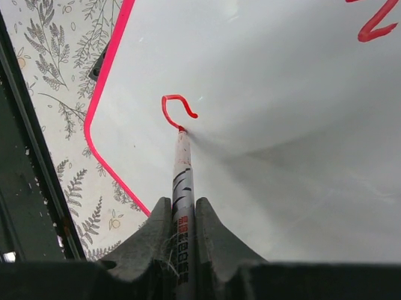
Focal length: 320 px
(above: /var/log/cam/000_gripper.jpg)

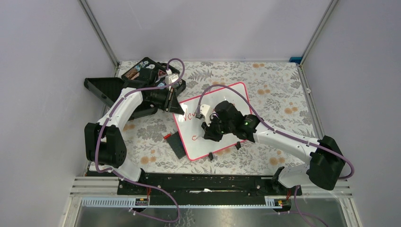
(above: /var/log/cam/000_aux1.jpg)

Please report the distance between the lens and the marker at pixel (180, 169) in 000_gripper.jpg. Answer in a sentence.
From the lens, the marker at pixel (180, 169) in 000_gripper.jpg is about 6.3 inches away.
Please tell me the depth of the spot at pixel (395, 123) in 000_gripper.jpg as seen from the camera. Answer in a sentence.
The distance between the lens and the spot at pixel (395, 123) in 000_gripper.jpg is 5.2 inches.
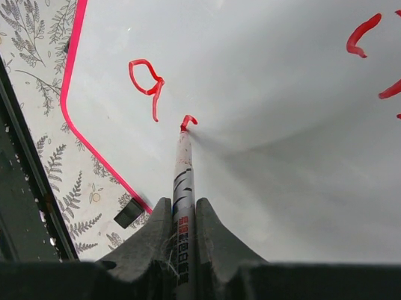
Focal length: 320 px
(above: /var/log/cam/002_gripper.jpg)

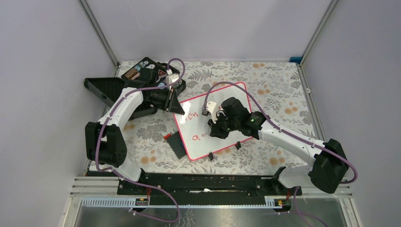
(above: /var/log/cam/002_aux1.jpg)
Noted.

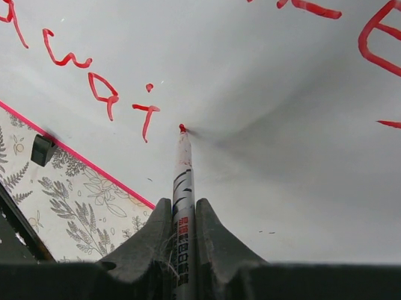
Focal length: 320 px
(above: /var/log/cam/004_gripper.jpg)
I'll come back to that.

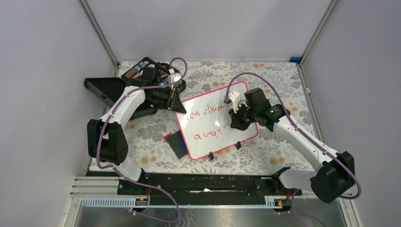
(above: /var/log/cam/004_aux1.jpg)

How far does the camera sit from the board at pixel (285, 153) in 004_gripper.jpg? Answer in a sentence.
The board at pixel (285, 153) in 004_gripper.jpg appears at a camera distance of 6.9 inches.
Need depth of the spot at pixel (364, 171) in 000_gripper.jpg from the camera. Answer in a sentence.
The spot at pixel (364, 171) in 000_gripper.jpg is at a depth of 5.9 inches.
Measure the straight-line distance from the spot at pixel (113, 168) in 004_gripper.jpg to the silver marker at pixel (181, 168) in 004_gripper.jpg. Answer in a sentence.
The Euclidean distance from the spot at pixel (113, 168) in 004_gripper.jpg to the silver marker at pixel (181, 168) in 004_gripper.jpg measures 4.6 inches.
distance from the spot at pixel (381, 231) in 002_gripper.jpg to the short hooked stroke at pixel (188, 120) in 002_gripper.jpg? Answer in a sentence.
The short hooked stroke at pixel (188, 120) in 002_gripper.jpg lies at a distance from the spot at pixel (381, 231) in 002_gripper.jpg of about 4.7 inches.
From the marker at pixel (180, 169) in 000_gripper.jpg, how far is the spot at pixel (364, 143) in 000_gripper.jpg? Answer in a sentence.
distance from the marker at pixel (180, 169) in 000_gripper.jpg to the spot at pixel (364, 143) in 000_gripper.jpg is roughly 3.3 inches
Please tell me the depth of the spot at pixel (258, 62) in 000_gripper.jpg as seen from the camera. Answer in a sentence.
The depth of the spot at pixel (258, 62) in 000_gripper.jpg is 6.1 inches.
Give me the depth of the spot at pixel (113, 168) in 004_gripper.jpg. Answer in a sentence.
The depth of the spot at pixel (113, 168) in 004_gripper.jpg is 10.1 inches.
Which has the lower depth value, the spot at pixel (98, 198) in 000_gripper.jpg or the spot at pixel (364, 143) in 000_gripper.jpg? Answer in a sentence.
Comparing the spot at pixel (98, 198) in 000_gripper.jpg with the spot at pixel (364, 143) in 000_gripper.jpg, the nearer to the camera is the spot at pixel (364, 143) in 000_gripper.jpg.
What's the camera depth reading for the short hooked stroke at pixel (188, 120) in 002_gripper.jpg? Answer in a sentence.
The short hooked stroke at pixel (188, 120) in 002_gripper.jpg appears at a camera distance of 7.8 inches.
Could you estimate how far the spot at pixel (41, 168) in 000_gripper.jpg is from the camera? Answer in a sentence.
The estimated depth of the spot at pixel (41, 168) in 000_gripper.jpg from the camera is 11.5 inches.
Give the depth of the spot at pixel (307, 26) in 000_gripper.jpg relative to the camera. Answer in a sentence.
The spot at pixel (307, 26) in 000_gripper.jpg has a depth from the camera of 5.3 inches.
